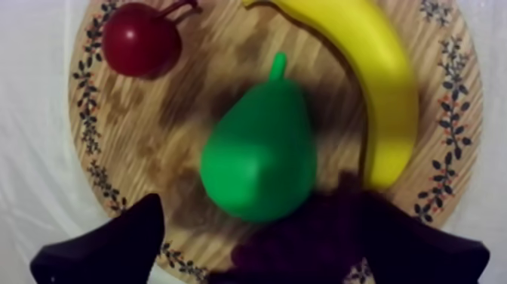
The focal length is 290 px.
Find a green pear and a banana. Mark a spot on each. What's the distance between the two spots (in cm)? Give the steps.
Green pear: pixel (260, 155), depth: about 14.7 cm
Banana: pixel (384, 91), depth: about 14.7 cm
Offset in the image plane: about 7.6 cm
Depth offset = 14.7 - 14.7 = 0.0 cm
Distance = sqrt(offset in the image plane^2 + depth offset^2) = sqrt(7.6^2 + 0.0^2) = 7.6 cm
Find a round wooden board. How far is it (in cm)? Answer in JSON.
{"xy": [136, 136], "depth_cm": 22.6}
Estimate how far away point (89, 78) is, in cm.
21.4
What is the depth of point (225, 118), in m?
0.166
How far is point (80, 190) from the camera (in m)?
0.265
